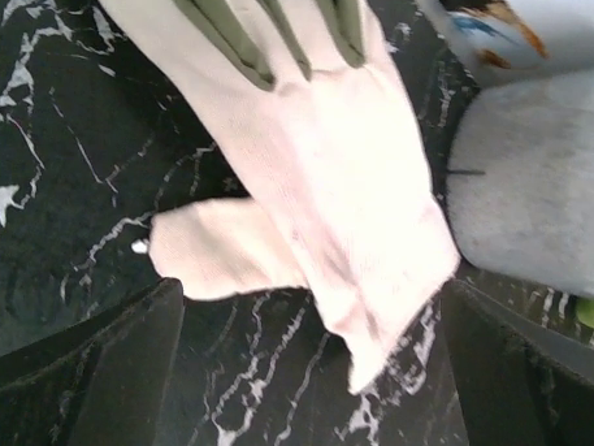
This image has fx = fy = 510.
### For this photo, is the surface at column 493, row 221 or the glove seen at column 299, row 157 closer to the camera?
the glove seen at column 299, row 157

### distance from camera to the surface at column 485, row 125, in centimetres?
32.9 centimetres

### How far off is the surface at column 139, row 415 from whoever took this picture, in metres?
0.112 metres

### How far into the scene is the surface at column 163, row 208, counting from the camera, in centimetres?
22.3 centimetres

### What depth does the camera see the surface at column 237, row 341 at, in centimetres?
25.4 centimetres

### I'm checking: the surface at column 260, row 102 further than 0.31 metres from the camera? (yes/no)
no

